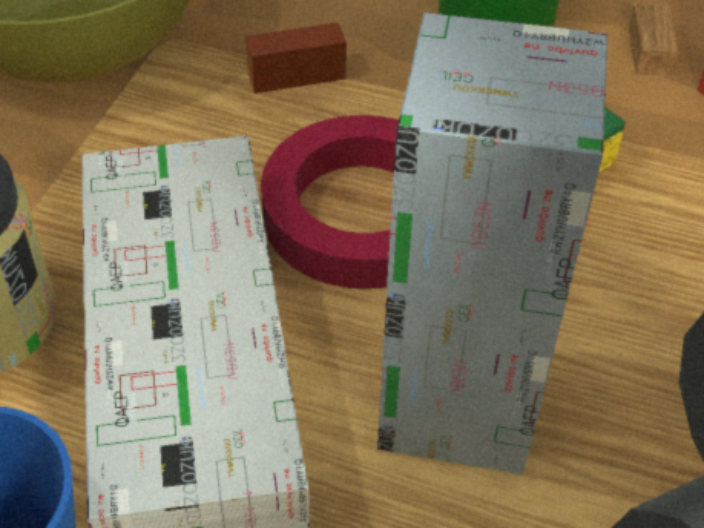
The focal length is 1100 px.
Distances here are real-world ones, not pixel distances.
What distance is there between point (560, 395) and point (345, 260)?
0.419 ft

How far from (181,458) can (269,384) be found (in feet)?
0.168

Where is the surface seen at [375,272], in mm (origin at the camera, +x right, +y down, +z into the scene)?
(12, 4, 582)

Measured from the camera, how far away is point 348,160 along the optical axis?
64.9 cm

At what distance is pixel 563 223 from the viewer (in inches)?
15.43

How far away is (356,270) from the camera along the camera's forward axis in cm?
58.1

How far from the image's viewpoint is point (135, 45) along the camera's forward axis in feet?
2.149

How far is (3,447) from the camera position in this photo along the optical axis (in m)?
0.451

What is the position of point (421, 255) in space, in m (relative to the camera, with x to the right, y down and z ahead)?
(0.026, -0.003, 0.418)

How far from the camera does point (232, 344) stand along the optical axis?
0.495 meters

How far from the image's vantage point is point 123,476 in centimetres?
45.0

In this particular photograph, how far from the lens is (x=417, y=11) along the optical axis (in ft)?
2.487

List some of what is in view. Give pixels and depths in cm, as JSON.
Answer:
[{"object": "block", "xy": [652, 40], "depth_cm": 70.7}]
